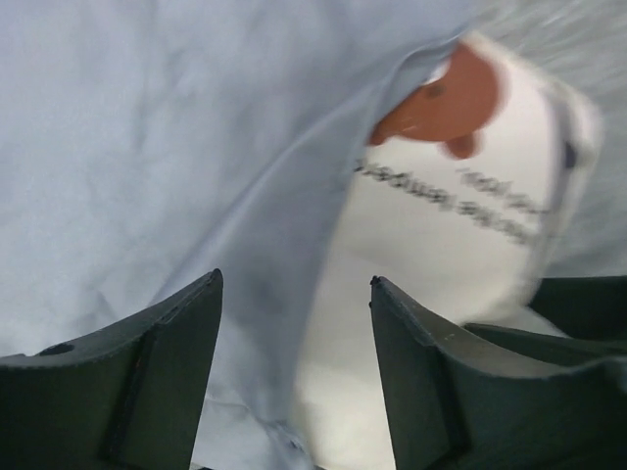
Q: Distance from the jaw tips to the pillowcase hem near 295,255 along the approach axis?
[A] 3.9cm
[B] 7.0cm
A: A
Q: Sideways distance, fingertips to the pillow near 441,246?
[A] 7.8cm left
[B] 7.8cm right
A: B
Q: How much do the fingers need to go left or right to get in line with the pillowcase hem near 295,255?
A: 0.3cm left
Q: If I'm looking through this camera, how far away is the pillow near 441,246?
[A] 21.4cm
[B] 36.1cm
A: A
